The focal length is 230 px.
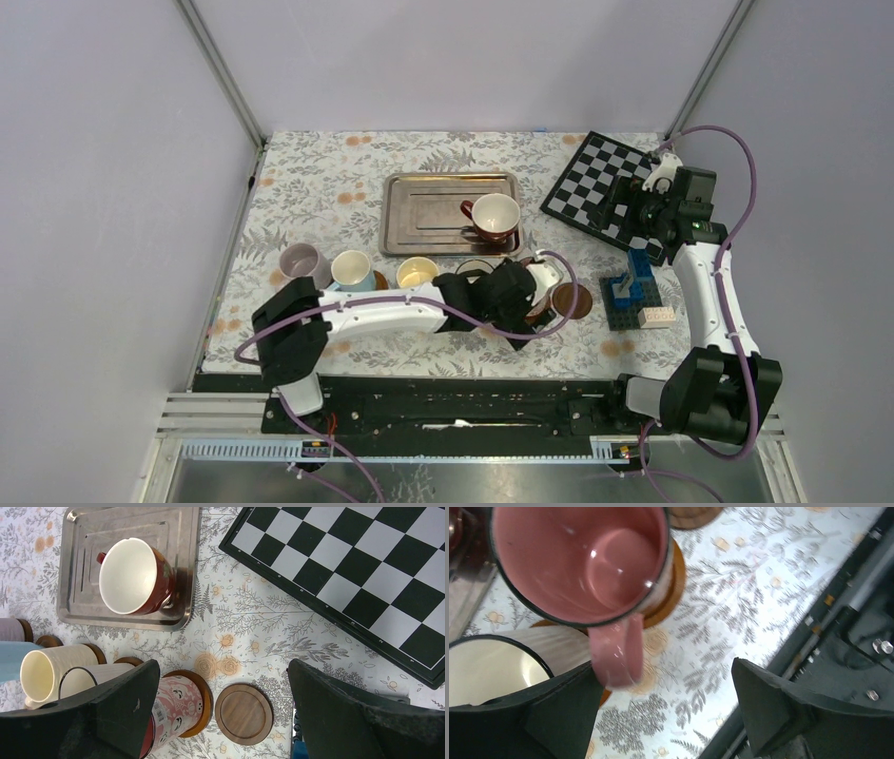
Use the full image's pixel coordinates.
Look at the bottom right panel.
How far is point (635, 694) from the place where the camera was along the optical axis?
0.805ft

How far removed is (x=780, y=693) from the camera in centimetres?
8.7

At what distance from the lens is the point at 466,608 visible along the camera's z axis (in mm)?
233

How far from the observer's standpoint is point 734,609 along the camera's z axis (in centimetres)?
23.4

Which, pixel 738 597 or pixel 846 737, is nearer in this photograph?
pixel 846 737

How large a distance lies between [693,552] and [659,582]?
0.441 feet

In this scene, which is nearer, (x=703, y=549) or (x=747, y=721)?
(x=747, y=721)

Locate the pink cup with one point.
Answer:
[580,559]

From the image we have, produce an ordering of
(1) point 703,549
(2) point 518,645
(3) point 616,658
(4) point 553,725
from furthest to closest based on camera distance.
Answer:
(1) point 703,549 → (2) point 518,645 → (3) point 616,658 → (4) point 553,725

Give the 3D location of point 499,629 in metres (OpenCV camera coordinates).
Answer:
(-0.184, -0.006, 0.236)

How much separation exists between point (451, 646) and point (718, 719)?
0.233 metres

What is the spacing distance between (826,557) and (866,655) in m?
0.110

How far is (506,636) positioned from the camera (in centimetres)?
13.5

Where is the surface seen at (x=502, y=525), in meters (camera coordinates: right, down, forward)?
(-0.079, -0.051, 0.104)

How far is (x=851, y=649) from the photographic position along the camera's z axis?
0.770 feet

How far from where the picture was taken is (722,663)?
241mm

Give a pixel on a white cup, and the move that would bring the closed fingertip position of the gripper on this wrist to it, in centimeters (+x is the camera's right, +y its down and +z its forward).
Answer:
(486, 669), offset (-12.0, 0.4, -0.3)

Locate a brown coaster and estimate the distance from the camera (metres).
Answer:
[671, 585], 0.221 metres

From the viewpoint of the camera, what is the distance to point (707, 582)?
0.231m

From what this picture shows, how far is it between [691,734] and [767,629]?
14.2 centimetres
